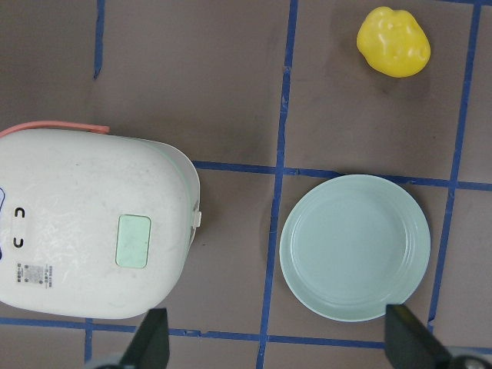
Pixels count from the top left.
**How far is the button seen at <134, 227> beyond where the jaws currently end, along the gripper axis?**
about 0.137 m

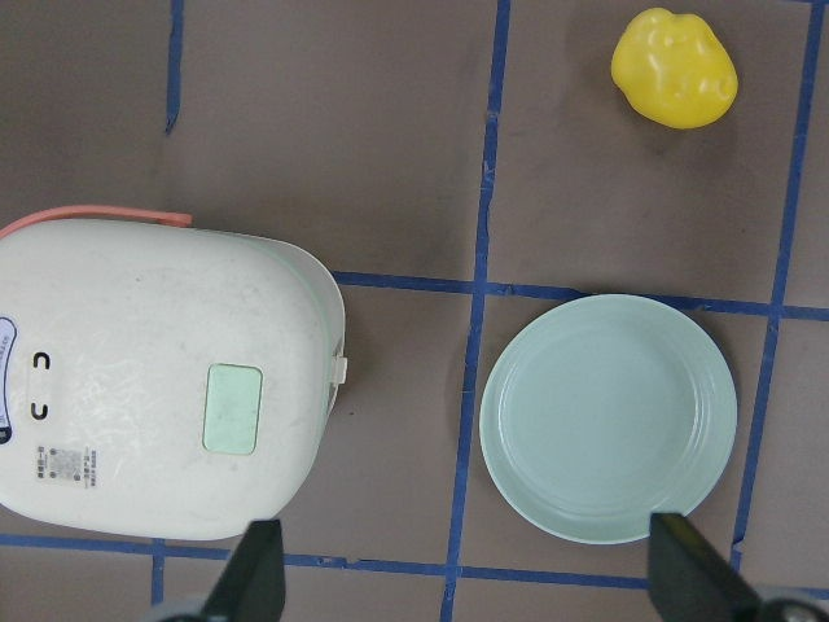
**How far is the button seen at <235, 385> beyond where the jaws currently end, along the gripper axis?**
about 0.136 m

